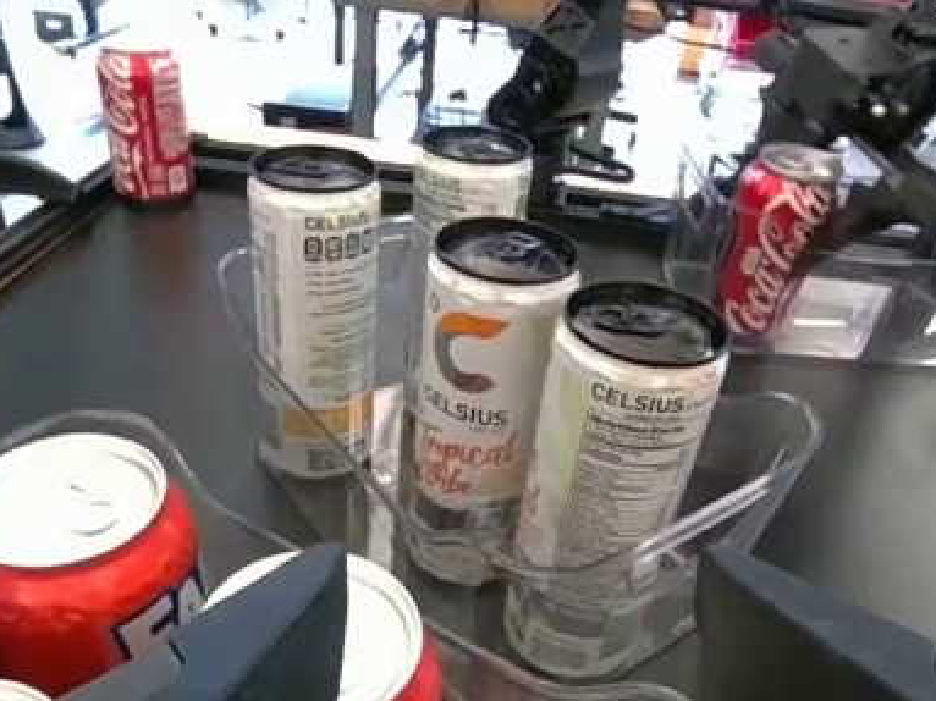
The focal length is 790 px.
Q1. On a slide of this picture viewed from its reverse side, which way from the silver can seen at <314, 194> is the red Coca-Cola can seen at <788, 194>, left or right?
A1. left

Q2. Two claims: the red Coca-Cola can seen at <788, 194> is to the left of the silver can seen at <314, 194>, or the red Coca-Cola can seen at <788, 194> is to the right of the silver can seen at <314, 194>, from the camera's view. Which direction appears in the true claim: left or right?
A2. right

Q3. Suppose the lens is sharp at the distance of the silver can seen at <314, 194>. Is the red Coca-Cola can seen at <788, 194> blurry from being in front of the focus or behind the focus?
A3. behind the focus

